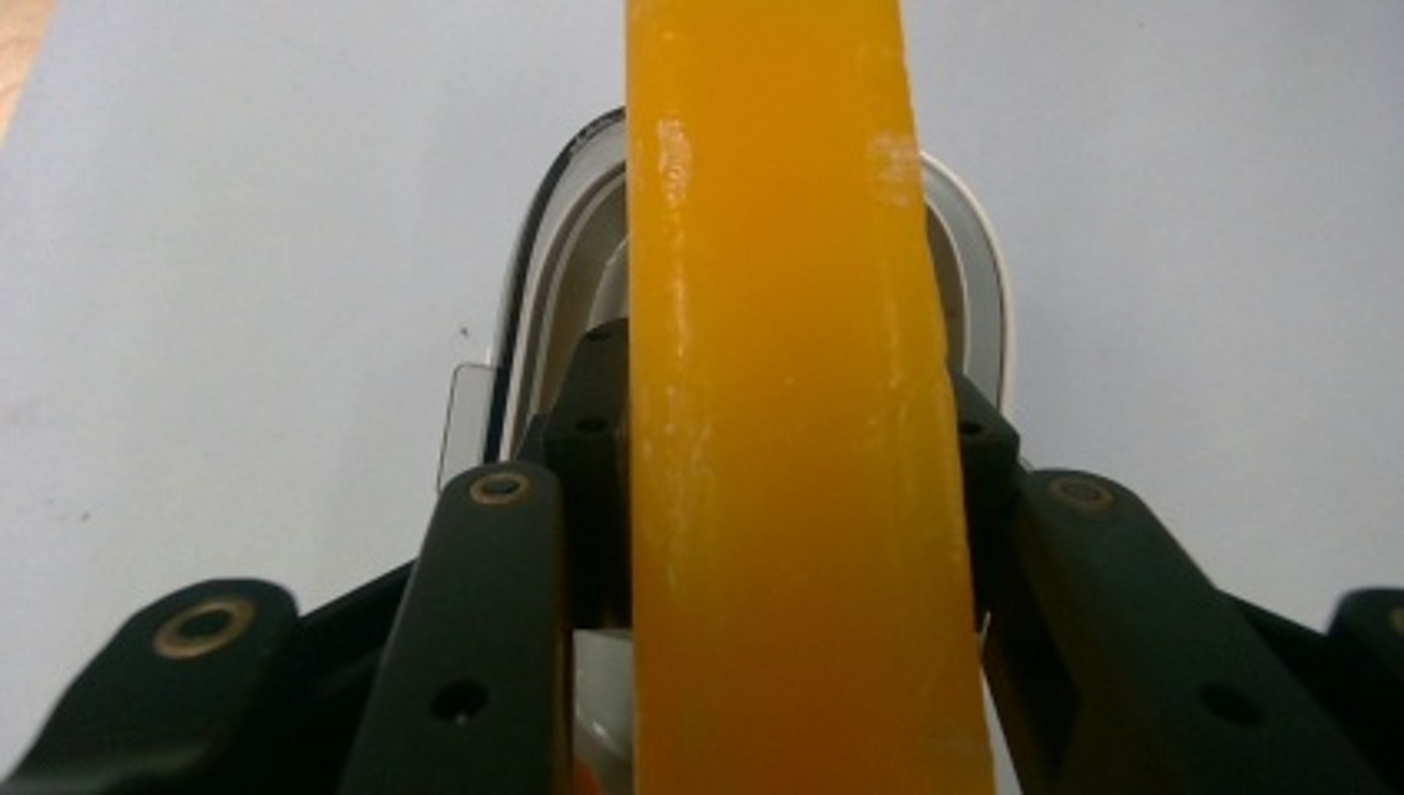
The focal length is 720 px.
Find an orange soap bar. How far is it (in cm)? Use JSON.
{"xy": [806, 667], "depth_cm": 6.9}
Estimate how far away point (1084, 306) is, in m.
0.171
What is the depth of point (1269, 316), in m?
0.170
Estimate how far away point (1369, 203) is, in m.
0.173
